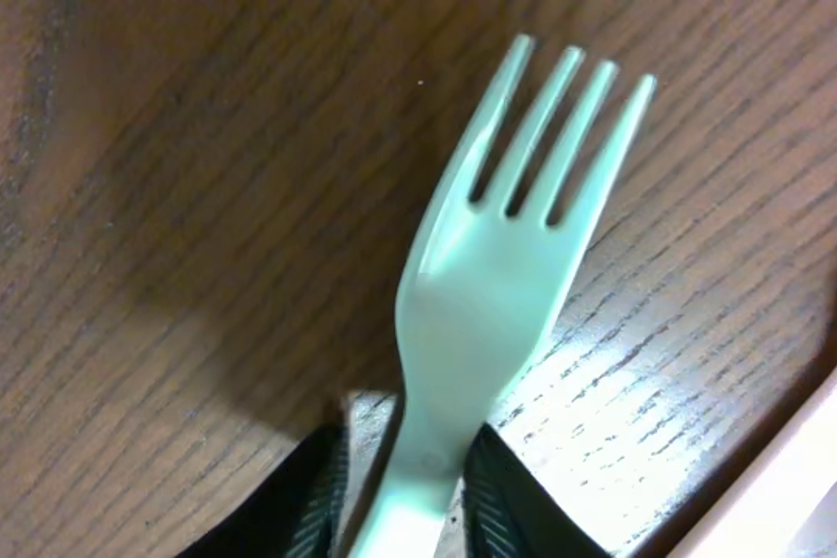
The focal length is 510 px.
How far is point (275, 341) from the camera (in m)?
0.090
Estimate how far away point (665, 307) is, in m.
0.085
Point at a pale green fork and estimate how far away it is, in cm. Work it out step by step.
Pixel: (507, 264)
Endpoints: (402, 275), (548, 336)
Apparent size = sqrt((548 - 402)**2 + (336 - 275)**2) = 158 px
Physical size ~ 2.6 cm
Distance = focal length * physical size / apparent size = 510 * 2.6 / 158 = 8.4 cm
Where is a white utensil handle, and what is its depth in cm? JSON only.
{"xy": [825, 434], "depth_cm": 9.2}
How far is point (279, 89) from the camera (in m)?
0.076
